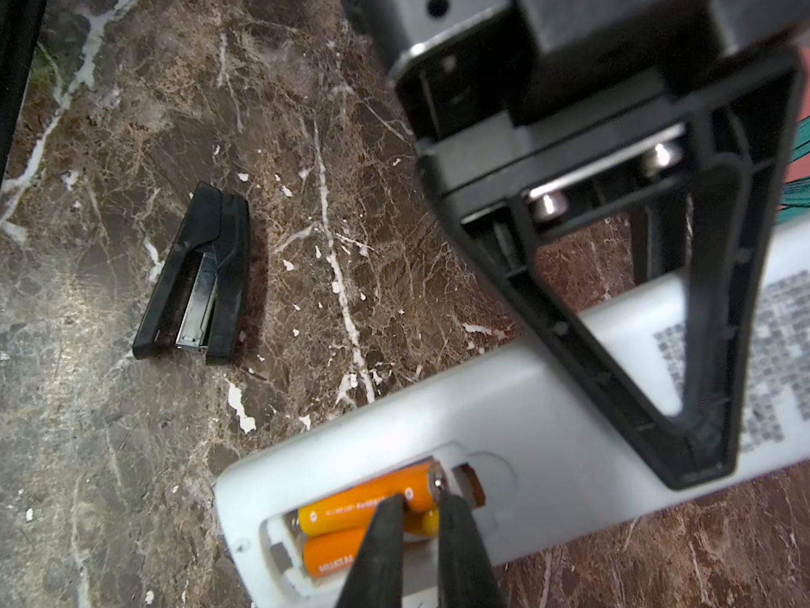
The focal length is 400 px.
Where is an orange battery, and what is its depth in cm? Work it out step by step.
Pixel: (340, 512)
Edge pixels: (302, 530), (445, 479)
Apparent size = sqrt((445 - 302)^2 + (530 - 479)^2) = 152 px
Real size ≈ 4.1 cm
Depth = focal length * real size / apparent size = 400 * 4.1 / 152 = 10.8 cm
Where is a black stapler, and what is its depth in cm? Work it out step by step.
Pixel: (206, 260)
Edge pixels: (182, 348), (239, 196)
Apparent size = sqrt((239 - 182)^2 + (348 - 196)^2) = 162 px
Real size ≈ 9.3 cm
Depth = focal length * real size / apparent size = 400 * 9.3 / 162 = 23.0 cm
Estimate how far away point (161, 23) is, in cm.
29.9
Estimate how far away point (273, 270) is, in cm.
27.9
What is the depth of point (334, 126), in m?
0.329
